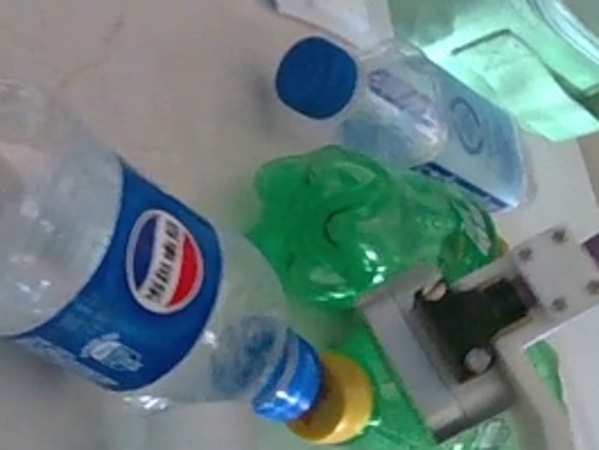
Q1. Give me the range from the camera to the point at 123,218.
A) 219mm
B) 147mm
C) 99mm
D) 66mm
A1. A

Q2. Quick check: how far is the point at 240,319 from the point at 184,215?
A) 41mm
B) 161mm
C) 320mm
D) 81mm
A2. A

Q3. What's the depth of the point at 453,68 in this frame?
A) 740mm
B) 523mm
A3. B

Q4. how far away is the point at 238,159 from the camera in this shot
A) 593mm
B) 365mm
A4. B

